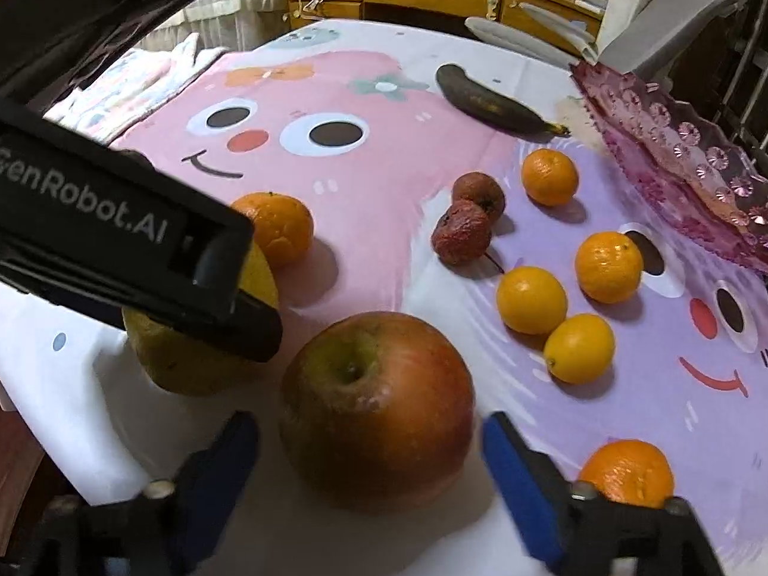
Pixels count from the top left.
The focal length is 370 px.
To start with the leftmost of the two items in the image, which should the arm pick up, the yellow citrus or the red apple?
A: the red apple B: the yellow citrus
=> B: the yellow citrus
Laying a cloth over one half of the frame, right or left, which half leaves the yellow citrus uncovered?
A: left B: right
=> B: right
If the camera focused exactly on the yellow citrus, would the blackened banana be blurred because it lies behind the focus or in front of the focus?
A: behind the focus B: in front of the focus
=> A: behind the focus
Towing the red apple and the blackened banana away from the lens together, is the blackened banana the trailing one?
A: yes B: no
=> B: no
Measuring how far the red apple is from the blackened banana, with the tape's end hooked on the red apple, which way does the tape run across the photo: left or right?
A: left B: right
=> B: right
